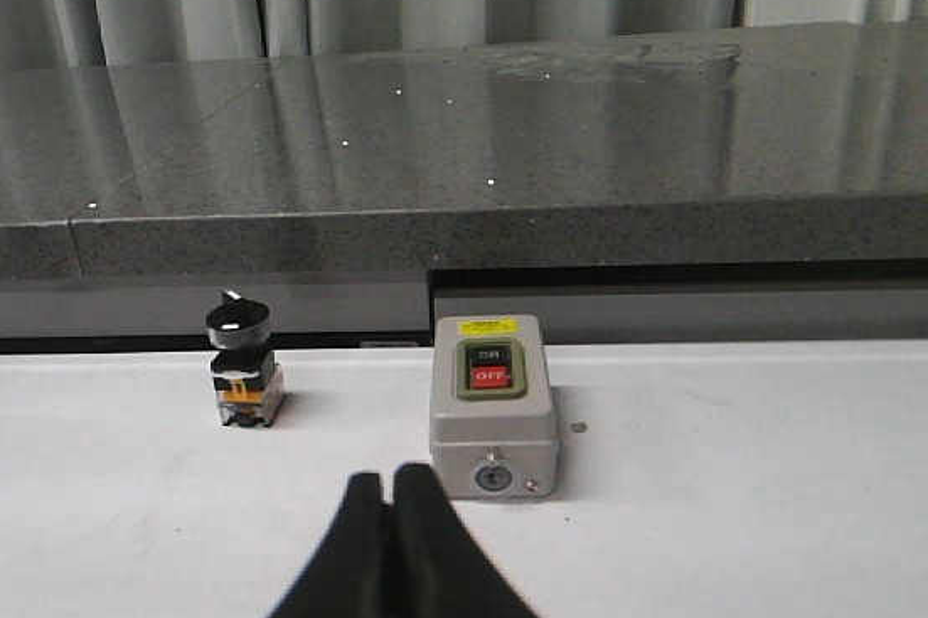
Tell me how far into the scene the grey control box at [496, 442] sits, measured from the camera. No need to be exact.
Roughly 38 cm.
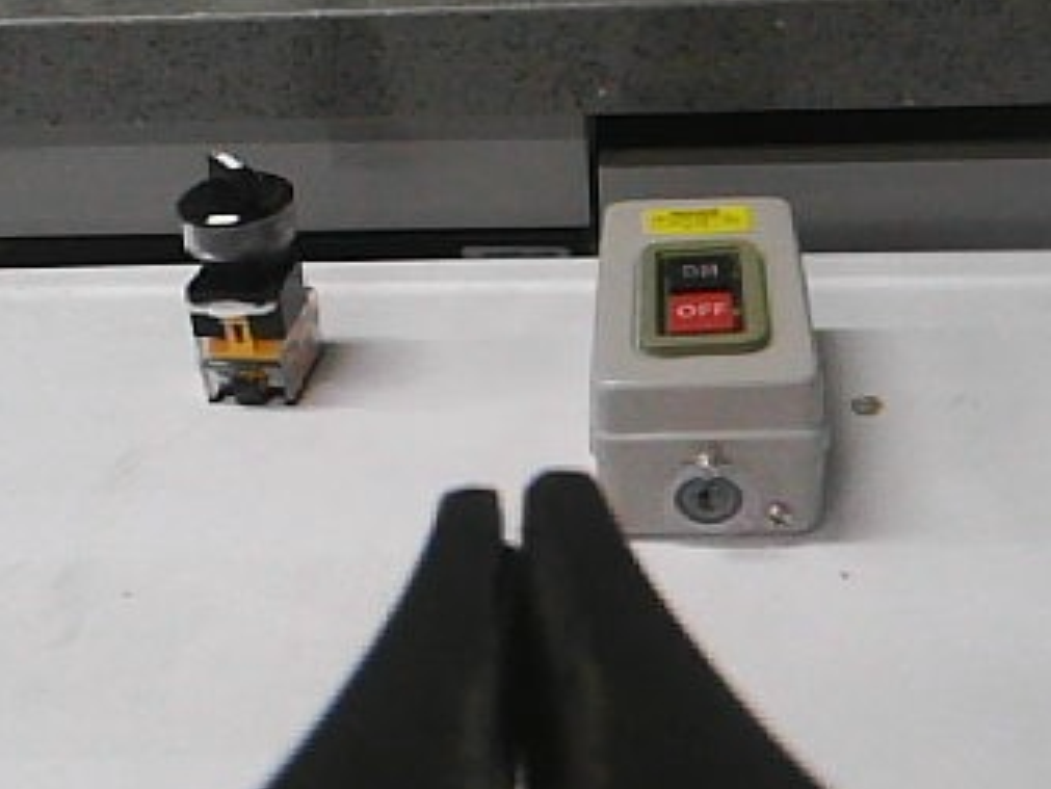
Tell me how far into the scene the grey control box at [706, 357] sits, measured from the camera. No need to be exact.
Roughly 38 cm.
